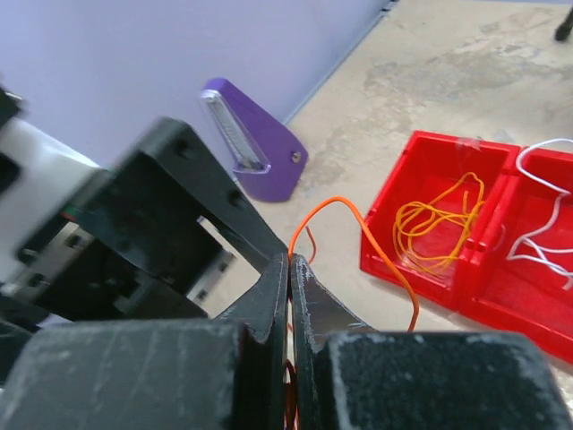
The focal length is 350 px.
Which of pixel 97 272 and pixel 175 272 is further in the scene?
pixel 175 272

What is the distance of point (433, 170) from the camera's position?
18.07 inches

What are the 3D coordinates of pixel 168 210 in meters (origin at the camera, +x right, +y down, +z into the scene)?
(-0.059, -0.004, 0.167)

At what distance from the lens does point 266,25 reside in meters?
0.632

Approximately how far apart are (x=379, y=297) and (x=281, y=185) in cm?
23.6

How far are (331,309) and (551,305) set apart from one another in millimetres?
365

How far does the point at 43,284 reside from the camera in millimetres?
144

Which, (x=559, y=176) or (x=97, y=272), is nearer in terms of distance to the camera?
(x=97, y=272)

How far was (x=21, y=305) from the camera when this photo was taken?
0.138 meters

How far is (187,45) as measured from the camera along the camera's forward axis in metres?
0.566

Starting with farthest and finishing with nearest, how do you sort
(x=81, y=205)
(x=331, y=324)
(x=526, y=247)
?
(x=526, y=247), (x=81, y=205), (x=331, y=324)

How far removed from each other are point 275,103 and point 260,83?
5.3cm

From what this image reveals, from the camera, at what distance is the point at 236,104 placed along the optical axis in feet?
1.596

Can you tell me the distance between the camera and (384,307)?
0.427m

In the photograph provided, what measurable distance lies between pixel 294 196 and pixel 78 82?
14.08 inches

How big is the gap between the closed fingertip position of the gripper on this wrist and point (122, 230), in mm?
75

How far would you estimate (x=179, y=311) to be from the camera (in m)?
0.187

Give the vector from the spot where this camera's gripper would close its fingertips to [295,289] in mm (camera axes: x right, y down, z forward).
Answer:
(2, 2, -47)

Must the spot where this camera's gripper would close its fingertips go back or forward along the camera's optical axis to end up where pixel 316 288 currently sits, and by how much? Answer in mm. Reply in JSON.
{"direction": "back", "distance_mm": 47}

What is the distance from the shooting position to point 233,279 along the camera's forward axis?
56.0 cm

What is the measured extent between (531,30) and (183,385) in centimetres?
68.0

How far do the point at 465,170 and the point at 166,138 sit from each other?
384mm

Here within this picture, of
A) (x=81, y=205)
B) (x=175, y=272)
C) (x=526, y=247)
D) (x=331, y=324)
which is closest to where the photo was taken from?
(x=331, y=324)

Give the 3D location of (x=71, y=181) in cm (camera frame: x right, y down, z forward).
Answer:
(-9.4, -1.6, 14.7)

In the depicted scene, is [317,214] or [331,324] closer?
[331,324]

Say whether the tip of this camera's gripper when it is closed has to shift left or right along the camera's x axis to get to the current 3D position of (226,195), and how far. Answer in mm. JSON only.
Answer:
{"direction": "left", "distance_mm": 29}

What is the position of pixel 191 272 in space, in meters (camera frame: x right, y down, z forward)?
(-0.057, 0.029, 0.195)
